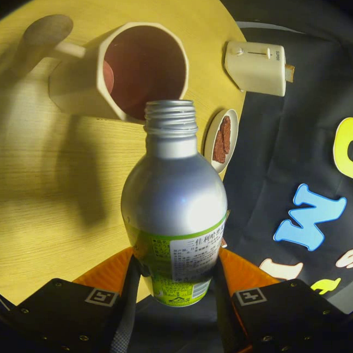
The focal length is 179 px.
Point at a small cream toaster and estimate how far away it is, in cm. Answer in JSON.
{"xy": [257, 67], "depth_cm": 33.6}
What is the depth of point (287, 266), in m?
0.634
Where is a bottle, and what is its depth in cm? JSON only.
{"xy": [174, 203], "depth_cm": 8.0}
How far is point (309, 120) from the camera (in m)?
0.555
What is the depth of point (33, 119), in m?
0.142
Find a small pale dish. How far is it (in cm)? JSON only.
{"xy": [221, 138], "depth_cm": 50.4}
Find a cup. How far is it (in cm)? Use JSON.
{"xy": [122, 72], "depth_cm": 17.8}
